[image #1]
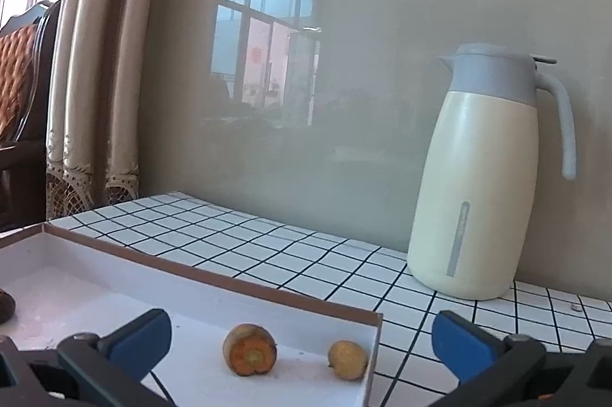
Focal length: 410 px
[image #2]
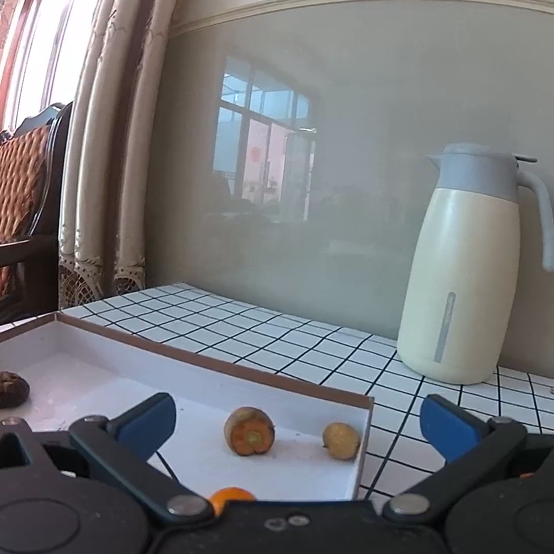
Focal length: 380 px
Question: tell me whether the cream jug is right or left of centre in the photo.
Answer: right

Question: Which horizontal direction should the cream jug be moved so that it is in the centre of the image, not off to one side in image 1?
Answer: left

